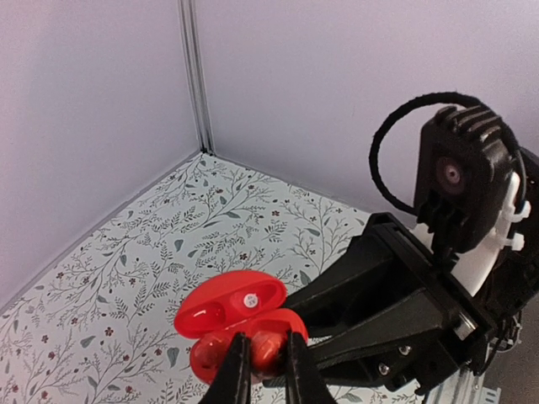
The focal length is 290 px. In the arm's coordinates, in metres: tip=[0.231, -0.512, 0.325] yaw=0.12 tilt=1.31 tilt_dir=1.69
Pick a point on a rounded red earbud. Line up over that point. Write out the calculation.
Rounded red earbud: pixel (266, 344)
Going straight down, the gripper lands at: (267, 343)
Offset right in the image ≈ -0.001 m
Offset up in the image ≈ -0.002 m
Image right, in the arm's axes = (cos(yaw), sin(yaw)) = (cos(0.12), sin(0.12)) = (0.993, 0.120)
Image up, in the arm's axes = (-sin(yaw), cos(yaw)) = (-0.120, 0.993)
Move = offset right × image right + offset up × image up = -0.001 × (0.993, 0.120) + (-0.002) × (-0.120, 0.993) = (-0.001, -0.002) m
New position = tip + move = (0.231, -0.512) + (-0.001, -0.002) = (0.230, -0.514) m
Distance to move = √((-0.001)² + (-0.002)²) = 0.002 m
Lined up before moving (within 0.02 m)? 0.002 < 0.02, so yes
